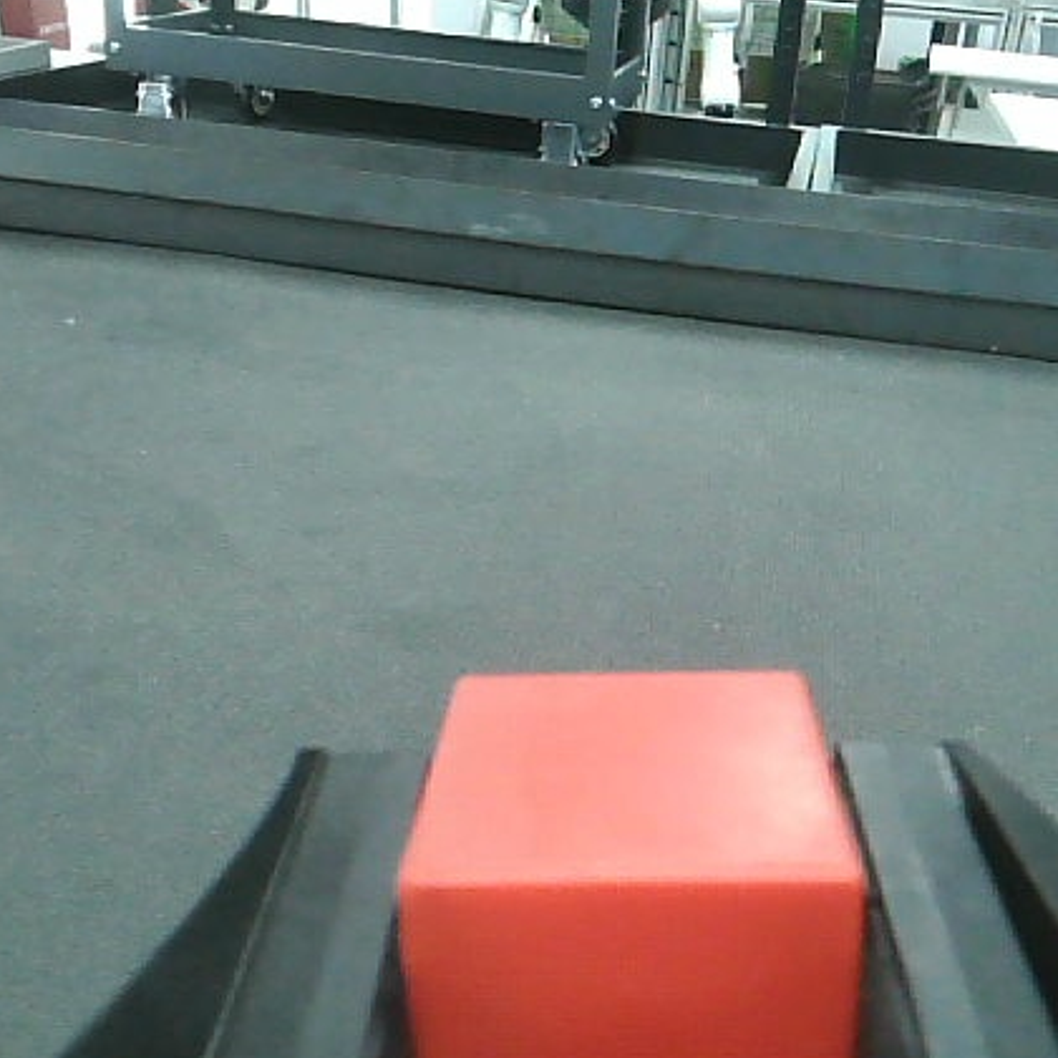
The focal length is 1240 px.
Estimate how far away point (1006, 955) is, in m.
0.089
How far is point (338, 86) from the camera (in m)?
1.573
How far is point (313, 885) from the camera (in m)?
0.094
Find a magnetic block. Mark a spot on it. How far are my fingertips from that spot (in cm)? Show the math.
Where the fingertips would meet: at (617, 801), depth: about 12.0 cm
Magnetic block: at (631, 877), depth: about 9.0 cm
Ahead = object depth - fingertip depth = 9.0 - 12.0 = -3.0 cm
Right of the fingertips: about 0.1 cm
Down from the fingertips: about -0.2 cm
Total distance = sqrt(ahead^2 + right^2 + down^2) = sqrt((-3.0)^2 + 0.1^2 + (-0.2)^2) = 3.0 cm
